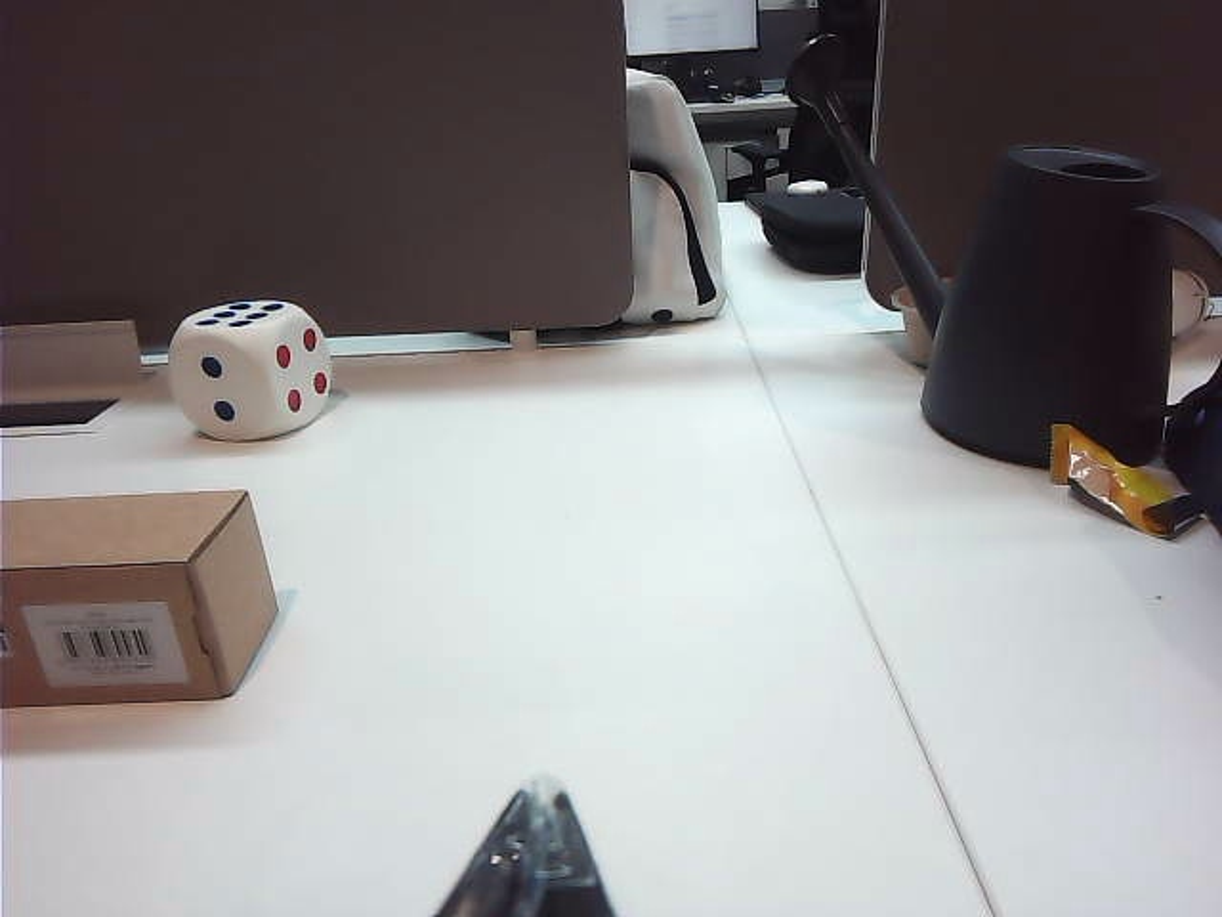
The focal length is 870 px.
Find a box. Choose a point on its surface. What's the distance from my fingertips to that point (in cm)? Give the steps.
Where the fingertips would meet: pixel (540, 794), depth ≈ 9.6 cm
Box: pixel (138, 597), depth ≈ 34.9 cm
Forward = object depth - fingertip depth = 34.9 - 9.6 = 25.3 cm
Right of the fingertips ≈ -18.4 cm
Down from the fingertips ≈ 1.9 cm
Total distance = √(forward² + right² + down²) = √(25.3² + (-18.4)² + 1.9²) = 31.3 cm
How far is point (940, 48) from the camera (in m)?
0.67
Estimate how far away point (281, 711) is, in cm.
36.0
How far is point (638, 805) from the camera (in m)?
0.31
